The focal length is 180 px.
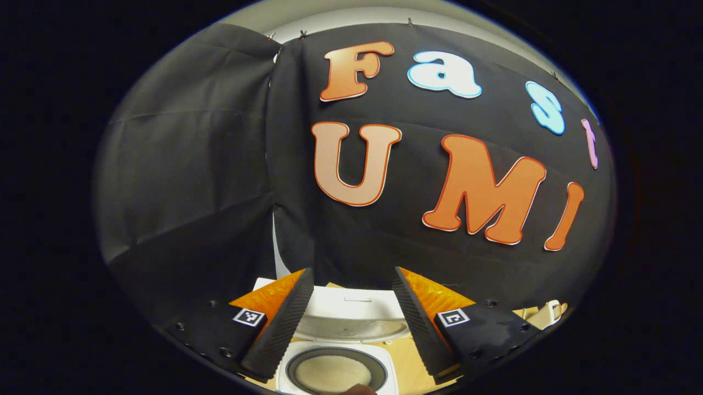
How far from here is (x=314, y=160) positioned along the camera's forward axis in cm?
69.7

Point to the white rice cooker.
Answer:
(335, 360)

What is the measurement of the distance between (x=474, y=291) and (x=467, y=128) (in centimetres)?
64.2

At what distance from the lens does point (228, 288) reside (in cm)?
58.0

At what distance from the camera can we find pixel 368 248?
0.64m

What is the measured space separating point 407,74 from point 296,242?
3.255 ft

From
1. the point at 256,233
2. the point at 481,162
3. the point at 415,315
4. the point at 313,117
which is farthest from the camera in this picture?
the point at 256,233

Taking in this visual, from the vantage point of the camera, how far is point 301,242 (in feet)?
2.90

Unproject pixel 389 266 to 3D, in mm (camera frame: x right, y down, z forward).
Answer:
(142, 287, 613)

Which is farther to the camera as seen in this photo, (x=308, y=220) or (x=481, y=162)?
(x=308, y=220)

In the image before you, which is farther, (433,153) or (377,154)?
(377,154)

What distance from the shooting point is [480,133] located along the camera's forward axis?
0.36 metres

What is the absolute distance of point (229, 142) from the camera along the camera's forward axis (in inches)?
20.61

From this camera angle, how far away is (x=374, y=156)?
0.54 metres

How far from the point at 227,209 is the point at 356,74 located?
0.76 meters

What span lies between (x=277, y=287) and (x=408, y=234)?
0.50 meters

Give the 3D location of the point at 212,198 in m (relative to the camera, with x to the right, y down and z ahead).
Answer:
(-0.492, -0.008, 0.482)

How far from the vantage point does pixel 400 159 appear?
0.50 m
